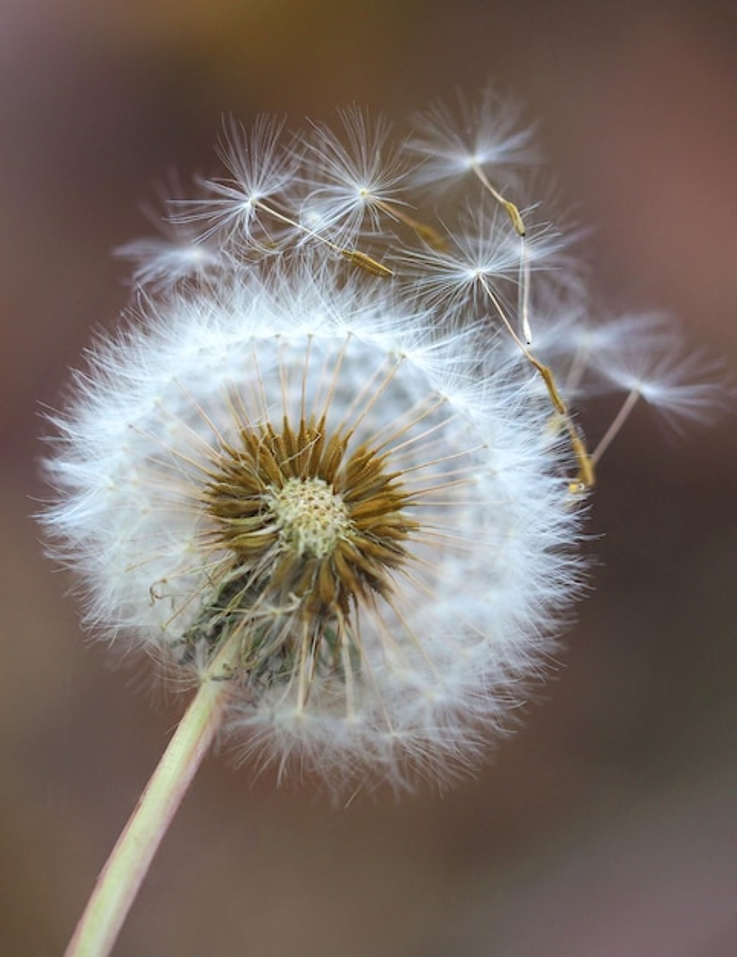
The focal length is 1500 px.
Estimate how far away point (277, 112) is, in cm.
15.6
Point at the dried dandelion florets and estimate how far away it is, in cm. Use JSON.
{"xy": [346, 441], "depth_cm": 11.3}
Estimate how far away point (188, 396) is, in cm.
11.8
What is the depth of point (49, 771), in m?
0.149
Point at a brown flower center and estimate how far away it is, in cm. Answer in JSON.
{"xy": [308, 517], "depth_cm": 11.1}
